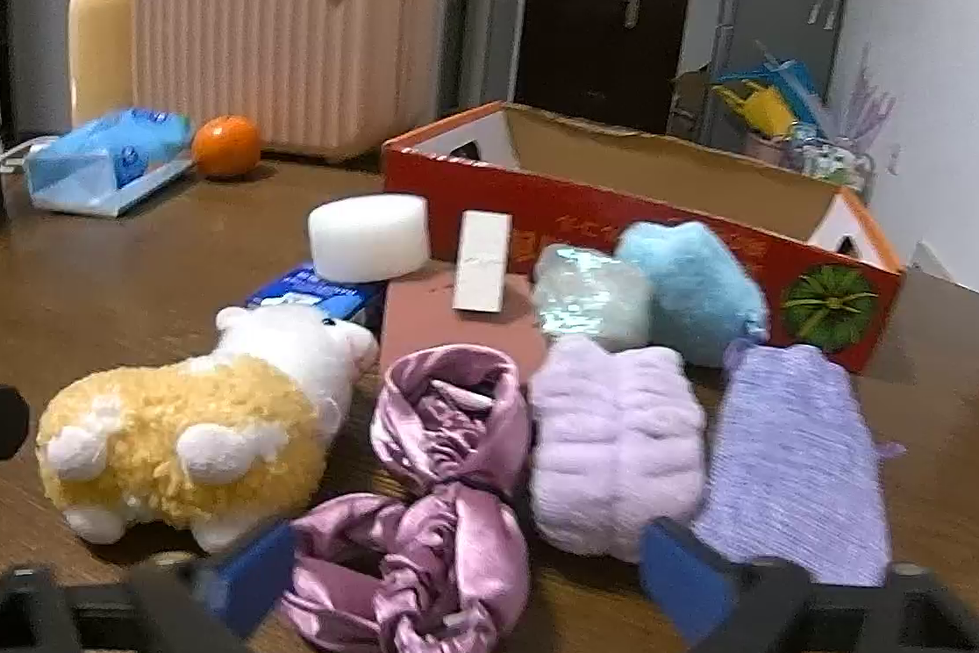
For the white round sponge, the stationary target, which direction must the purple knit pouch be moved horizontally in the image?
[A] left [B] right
[A]
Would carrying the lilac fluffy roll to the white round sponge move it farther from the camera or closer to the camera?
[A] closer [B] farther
[B]
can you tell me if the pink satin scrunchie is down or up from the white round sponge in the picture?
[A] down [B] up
[A]
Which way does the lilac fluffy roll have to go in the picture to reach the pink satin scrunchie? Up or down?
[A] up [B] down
[B]
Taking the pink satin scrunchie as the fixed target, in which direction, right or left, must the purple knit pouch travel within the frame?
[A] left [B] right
[A]
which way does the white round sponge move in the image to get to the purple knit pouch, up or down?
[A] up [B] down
[B]
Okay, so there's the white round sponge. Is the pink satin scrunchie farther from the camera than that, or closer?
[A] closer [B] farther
[A]
